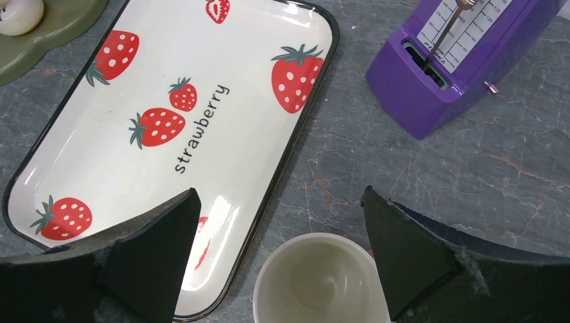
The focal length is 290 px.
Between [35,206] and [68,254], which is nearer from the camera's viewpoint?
[68,254]

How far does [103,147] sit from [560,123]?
0.476 meters

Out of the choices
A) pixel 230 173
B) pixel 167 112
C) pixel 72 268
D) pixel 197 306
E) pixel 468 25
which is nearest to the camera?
pixel 72 268

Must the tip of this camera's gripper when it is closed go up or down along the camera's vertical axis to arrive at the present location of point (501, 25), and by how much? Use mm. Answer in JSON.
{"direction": "up", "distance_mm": 103}

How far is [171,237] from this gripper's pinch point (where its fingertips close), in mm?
58

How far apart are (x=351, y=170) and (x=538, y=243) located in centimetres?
17.7

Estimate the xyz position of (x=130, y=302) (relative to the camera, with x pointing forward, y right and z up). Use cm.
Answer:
(8.3, -4.4, -4.0)

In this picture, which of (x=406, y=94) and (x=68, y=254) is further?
(x=406, y=94)

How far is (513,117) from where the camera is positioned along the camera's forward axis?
0.290 m

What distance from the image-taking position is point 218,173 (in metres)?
0.301

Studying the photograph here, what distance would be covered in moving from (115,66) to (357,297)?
0.368m

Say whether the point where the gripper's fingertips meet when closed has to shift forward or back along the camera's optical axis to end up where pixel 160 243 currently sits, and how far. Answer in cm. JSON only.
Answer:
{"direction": "back", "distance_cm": 4.7}

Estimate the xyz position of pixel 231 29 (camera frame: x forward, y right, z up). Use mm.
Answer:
(345, -62, 159)

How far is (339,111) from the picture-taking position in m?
0.309

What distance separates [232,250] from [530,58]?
0.366 m

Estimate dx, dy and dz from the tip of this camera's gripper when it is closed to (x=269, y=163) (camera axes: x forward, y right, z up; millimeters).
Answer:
(149, -13, 16)

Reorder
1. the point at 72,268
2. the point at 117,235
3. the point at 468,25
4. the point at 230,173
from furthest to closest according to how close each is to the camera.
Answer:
the point at 230,173 → the point at 468,25 → the point at 117,235 → the point at 72,268

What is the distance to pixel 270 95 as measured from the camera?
0.318 m

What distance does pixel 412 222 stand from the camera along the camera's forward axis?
9.6 cm

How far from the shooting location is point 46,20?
0.373 m

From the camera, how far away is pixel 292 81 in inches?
12.58

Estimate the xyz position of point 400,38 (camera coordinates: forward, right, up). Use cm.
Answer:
(25.0, 10.1, 10.7)

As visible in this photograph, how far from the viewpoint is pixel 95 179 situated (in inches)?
12.32

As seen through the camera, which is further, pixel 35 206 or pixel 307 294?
pixel 35 206

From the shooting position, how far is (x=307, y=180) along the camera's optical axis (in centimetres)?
29.4

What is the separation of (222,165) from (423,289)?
0.799 feet

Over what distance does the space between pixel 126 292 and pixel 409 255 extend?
0.285ft
